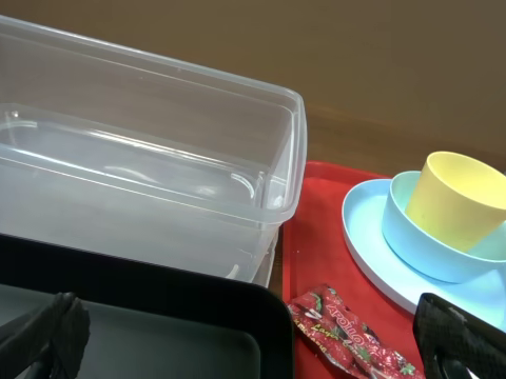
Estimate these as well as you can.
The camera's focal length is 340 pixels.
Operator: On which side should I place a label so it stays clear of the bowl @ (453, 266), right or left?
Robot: left
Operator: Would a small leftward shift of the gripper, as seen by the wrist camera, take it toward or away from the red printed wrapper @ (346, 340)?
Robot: away from
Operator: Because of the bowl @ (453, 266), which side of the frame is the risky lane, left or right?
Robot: right
